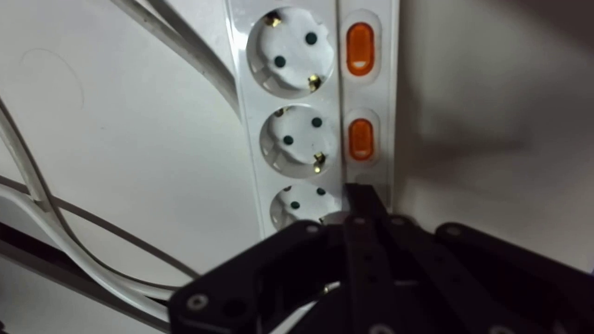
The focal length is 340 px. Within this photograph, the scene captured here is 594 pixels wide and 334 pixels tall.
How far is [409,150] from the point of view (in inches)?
8.06

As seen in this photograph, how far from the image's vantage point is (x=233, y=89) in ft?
0.652

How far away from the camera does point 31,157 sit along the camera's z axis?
0.818ft

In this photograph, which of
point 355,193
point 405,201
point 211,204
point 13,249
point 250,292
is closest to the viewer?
point 250,292

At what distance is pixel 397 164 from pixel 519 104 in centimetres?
7.1

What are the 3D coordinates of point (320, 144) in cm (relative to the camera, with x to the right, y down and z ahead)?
(1.2, -1.3, 17.6)

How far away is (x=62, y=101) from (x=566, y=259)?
346 mm

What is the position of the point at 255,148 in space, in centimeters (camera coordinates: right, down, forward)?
(-2.2, -1.0, 17.2)

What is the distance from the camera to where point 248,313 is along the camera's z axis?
87 millimetres

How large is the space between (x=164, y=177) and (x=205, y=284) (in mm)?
165

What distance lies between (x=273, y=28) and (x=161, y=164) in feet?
0.428

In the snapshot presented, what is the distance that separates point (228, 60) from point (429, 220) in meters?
0.162

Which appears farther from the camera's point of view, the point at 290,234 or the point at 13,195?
the point at 13,195

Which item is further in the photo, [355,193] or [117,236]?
[117,236]

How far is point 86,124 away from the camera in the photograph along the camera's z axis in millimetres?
229

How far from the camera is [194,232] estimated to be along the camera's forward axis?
0.853 feet

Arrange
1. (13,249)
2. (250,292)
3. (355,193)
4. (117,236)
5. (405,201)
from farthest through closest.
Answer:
(13,249) → (117,236) → (405,201) → (355,193) → (250,292)

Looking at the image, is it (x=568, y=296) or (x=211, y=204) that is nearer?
(x=568, y=296)

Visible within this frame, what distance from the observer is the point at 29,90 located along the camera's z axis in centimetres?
22.3

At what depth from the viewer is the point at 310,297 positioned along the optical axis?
0.120 m

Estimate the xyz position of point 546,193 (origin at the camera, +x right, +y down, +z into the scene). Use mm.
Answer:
(150, 15, 205)

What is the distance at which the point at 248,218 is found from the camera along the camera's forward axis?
246 mm

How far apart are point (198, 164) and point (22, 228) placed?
0.177m
